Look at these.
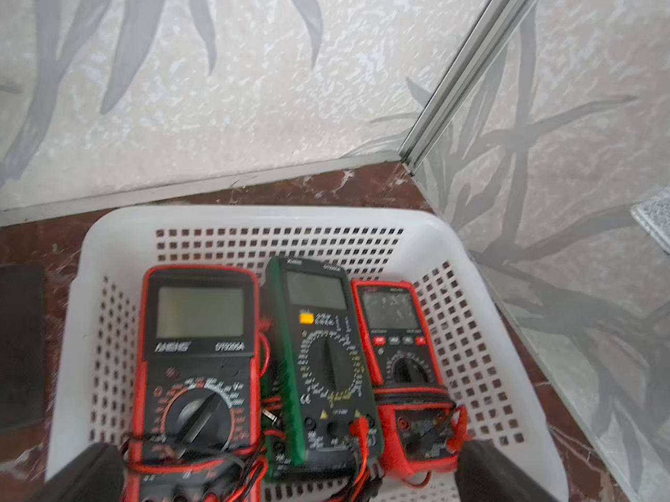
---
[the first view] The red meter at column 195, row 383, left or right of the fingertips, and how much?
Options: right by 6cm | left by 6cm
left by 6cm
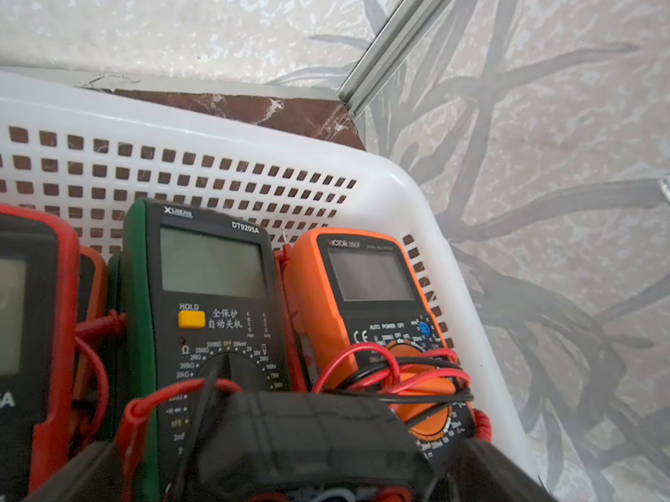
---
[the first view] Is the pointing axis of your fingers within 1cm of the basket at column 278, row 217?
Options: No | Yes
No
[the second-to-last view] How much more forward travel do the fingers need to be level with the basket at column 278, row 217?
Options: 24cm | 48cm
24cm
